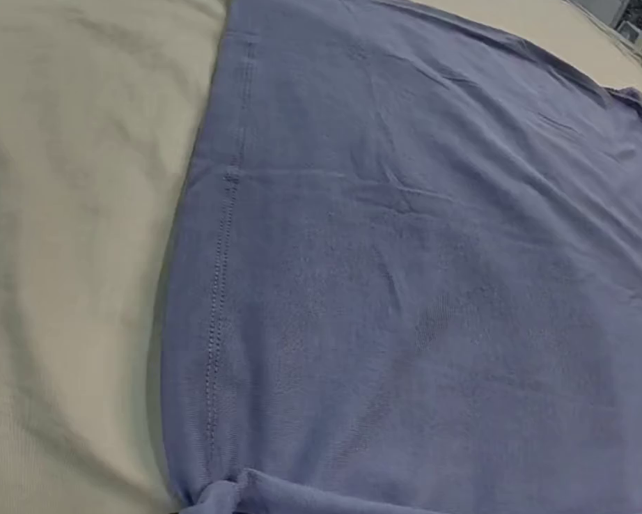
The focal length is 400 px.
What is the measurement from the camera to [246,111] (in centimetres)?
19.6

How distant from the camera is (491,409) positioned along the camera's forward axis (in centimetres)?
13.8

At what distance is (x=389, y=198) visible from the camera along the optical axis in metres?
0.18

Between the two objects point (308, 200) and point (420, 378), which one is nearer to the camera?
point (420, 378)

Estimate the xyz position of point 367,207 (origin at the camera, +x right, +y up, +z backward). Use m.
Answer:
(0.020, 0.022, -0.174)

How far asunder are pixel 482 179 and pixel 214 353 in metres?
0.17

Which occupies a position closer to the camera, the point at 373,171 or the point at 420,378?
the point at 420,378

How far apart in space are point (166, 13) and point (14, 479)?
0.32 meters

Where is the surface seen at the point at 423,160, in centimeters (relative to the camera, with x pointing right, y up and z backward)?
(5.4, 5.1, -20.3)

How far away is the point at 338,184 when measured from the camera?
17.8 cm

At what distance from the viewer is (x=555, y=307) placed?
0.571 feet

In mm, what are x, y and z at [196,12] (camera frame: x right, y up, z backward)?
(-80, 193, -264)

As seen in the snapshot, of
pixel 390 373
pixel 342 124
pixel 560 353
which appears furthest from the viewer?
pixel 342 124

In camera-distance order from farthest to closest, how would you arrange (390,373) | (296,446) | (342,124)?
1. (342,124)
2. (390,373)
3. (296,446)

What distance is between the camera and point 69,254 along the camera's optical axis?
0.13m

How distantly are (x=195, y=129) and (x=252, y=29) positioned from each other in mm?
126

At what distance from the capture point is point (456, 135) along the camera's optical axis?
8.94 inches

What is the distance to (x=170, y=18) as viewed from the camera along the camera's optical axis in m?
0.25

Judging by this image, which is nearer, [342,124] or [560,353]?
[560,353]

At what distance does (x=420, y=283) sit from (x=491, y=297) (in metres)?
0.04

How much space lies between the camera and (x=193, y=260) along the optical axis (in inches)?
5.55

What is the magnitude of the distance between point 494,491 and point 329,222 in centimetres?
12.2
